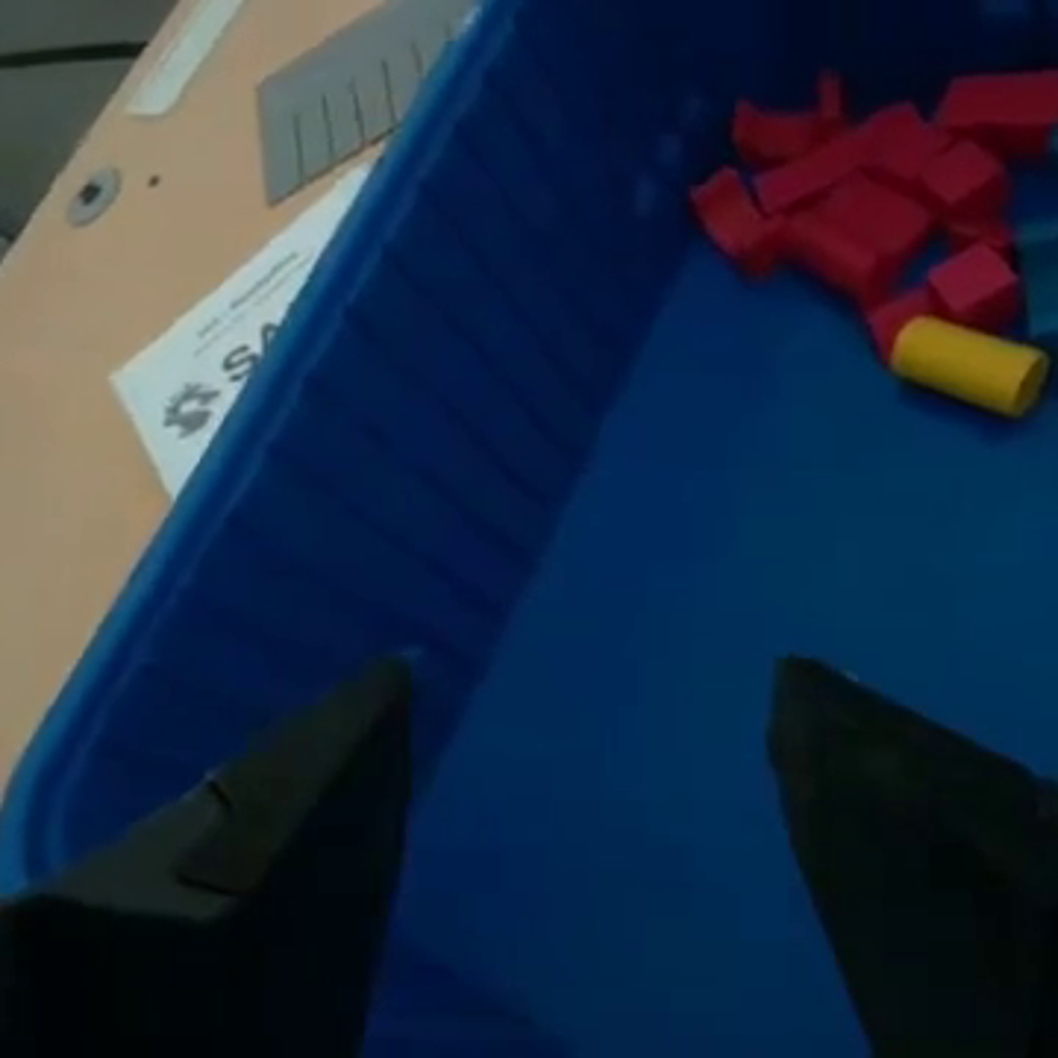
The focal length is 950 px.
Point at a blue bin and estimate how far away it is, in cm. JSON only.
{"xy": [580, 474], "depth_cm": 52.9}
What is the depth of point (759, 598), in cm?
45.3
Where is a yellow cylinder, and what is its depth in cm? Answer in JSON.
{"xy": [985, 368], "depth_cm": 41.5}
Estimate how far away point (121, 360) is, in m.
0.794
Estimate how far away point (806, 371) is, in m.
0.492
